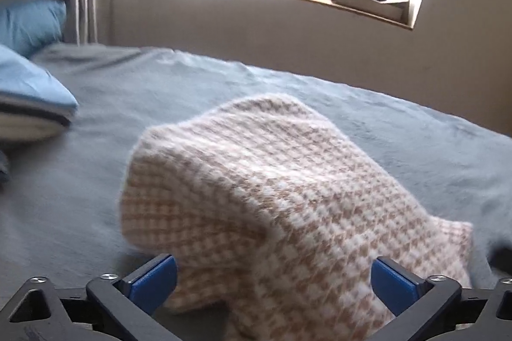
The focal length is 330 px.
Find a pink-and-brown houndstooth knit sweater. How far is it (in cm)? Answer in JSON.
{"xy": [264, 174], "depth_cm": 22.4}
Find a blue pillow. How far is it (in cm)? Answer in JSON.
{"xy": [20, 22], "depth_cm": 59.6}
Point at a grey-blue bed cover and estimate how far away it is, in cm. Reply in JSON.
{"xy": [54, 226], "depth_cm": 30.0}
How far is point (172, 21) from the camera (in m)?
1.362
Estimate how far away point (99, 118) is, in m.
0.479
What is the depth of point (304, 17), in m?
1.339
